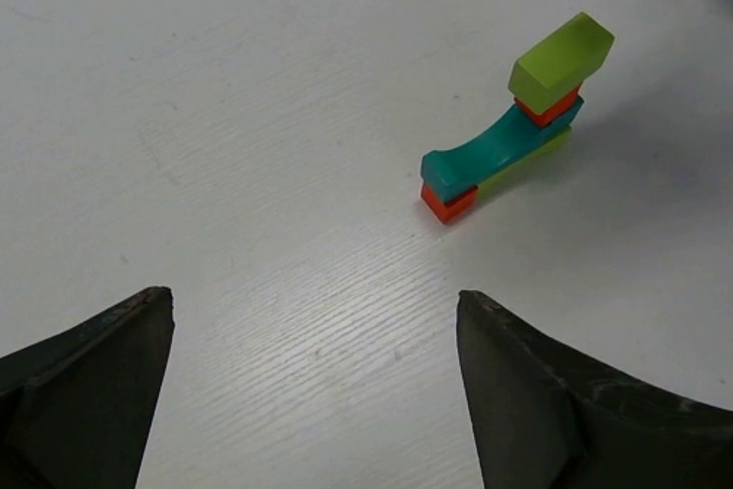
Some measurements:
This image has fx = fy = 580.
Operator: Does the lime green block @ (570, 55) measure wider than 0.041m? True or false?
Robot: False
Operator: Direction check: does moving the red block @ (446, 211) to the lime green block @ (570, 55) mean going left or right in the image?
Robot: right
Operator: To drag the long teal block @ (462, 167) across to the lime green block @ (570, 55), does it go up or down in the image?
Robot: up
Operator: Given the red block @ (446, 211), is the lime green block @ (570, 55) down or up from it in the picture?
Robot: up
